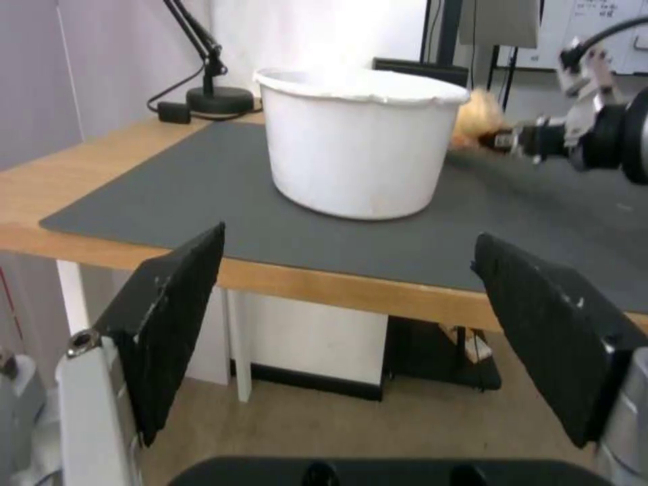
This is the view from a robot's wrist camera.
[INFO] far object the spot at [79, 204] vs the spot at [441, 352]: the spot at [441, 352]
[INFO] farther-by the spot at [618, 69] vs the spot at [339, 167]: 83.7 in
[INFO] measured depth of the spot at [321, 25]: 31.8 in
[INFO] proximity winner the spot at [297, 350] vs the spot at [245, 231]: the spot at [245, 231]
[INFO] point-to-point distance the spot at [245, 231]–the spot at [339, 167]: 3.9 in
